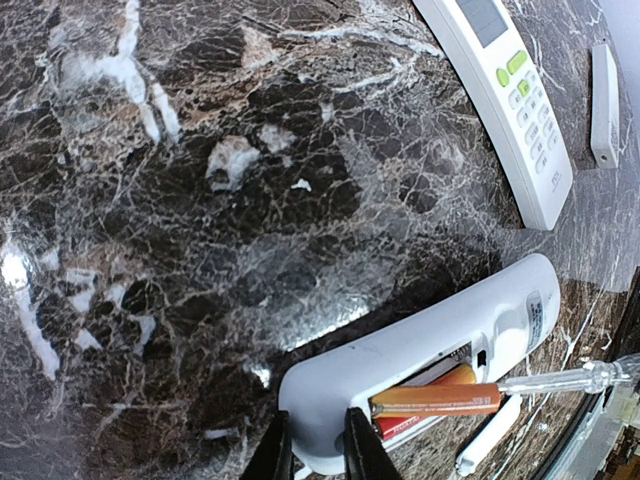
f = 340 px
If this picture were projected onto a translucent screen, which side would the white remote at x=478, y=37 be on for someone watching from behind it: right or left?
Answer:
left
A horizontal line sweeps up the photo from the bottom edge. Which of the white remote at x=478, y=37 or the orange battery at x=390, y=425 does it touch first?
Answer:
the orange battery
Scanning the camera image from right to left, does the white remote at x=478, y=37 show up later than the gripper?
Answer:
no
